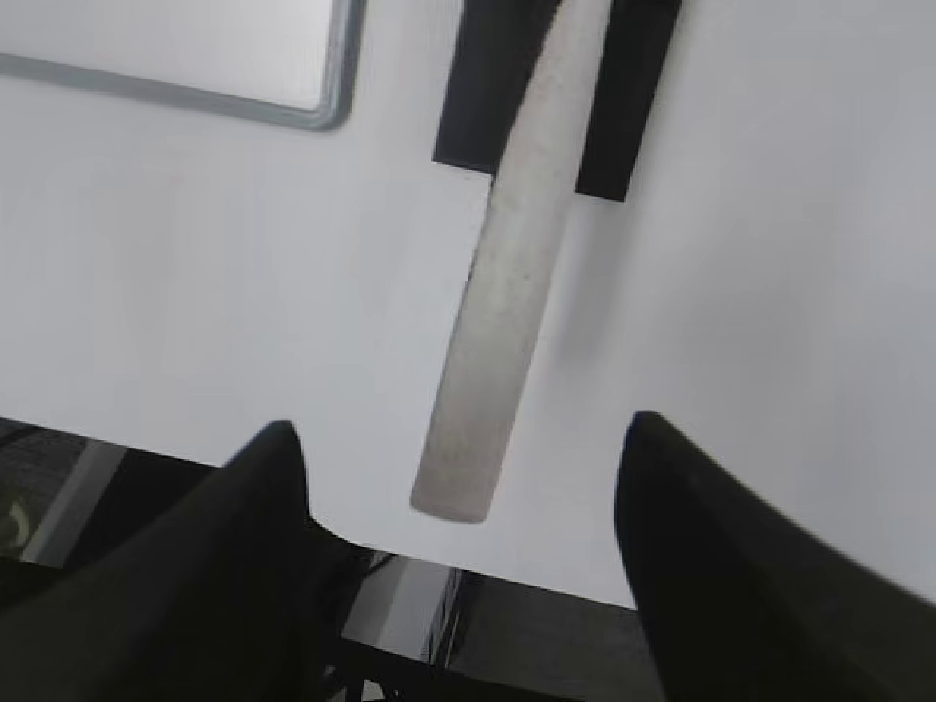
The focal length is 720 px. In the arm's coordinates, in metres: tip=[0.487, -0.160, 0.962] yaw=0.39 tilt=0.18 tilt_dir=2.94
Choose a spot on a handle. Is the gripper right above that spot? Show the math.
Handle: at (512, 278)
Spot straight below the gripper: (486, 385)
Error right in the image ≈ 0.005 m
Error up in the image ≈ 0.023 m
Image right, in the arm's axes = (cos(yaw), sin(yaw)) = (cos(0.39), sin(0.39)) = (0.925, 0.380)
Image up, in the arm's axes = (-sin(yaw), cos(yaw)) = (-0.380, 0.925)
Move = error right · image right + error up · image up = 0.005 · (0.925, 0.380) + 0.023 · (-0.380, 0.925) = (-0.004, 0.023) m
Goal = tip + move = (0.487, -0.160) + (-0.004, 0.023) = (0.483, -0.137) m
Distance to move = √((-0.004)² + 0.023²) = 0.023 m
Lined up (within 0.02 m)? 0.023 ≥ 0.02, so no
